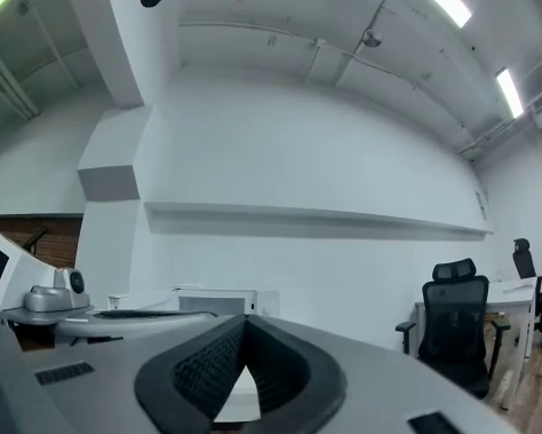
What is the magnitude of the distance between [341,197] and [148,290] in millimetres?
1397

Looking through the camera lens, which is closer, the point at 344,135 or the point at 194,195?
the point at 194,195

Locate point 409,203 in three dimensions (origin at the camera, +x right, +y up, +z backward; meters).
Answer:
(1.279, 0.146, -1.392)

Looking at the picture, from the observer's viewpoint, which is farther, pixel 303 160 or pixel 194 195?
pixel 303 160

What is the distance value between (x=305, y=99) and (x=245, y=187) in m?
1.185

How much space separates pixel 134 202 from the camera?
0.809 metres

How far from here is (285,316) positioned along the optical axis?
97.4 centimetres

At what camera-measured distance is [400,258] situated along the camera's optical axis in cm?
135.6

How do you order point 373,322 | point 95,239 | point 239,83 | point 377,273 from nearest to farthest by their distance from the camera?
point 95,239 → point 373,322 → point 377,273 → point 239,83

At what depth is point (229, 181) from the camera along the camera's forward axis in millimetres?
1020

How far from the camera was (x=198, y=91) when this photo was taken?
1.248 meters

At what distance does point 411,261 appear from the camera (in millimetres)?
1381

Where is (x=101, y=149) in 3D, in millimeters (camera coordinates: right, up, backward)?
(-971, 424, -705)

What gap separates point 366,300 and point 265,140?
4.562 feet

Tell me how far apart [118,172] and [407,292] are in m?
2.302

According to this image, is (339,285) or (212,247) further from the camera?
(339,285)

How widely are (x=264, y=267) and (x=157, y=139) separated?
1.119 m

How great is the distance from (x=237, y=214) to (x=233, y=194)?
173 millimetres

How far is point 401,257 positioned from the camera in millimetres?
1364

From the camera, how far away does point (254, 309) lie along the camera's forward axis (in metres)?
0.649

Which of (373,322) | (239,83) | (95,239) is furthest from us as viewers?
(239,83)

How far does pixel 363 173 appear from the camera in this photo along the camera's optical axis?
4.375ft

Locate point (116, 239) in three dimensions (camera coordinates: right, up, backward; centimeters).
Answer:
(-83.5, -11.0, -71.7)
